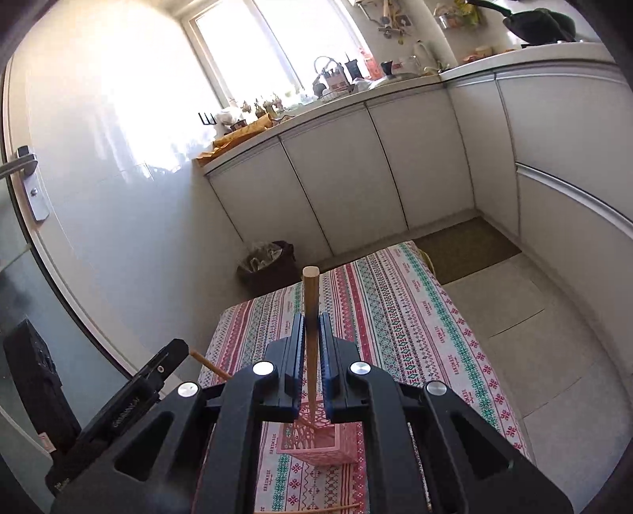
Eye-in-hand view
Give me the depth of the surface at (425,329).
398 mm
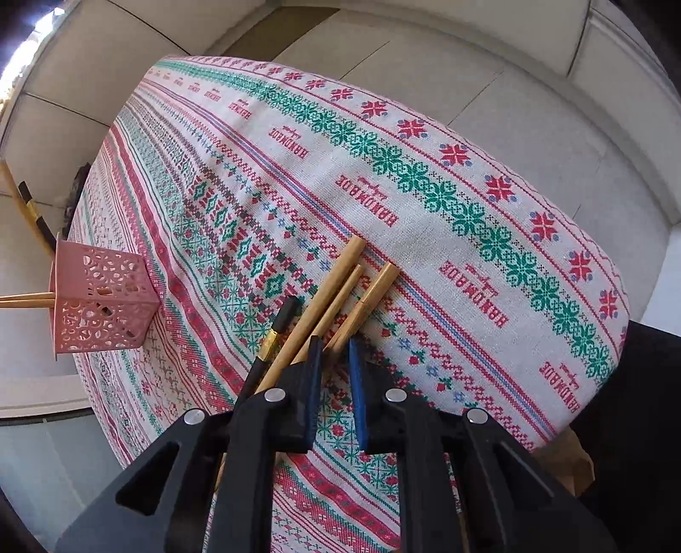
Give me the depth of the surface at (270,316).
147 mm
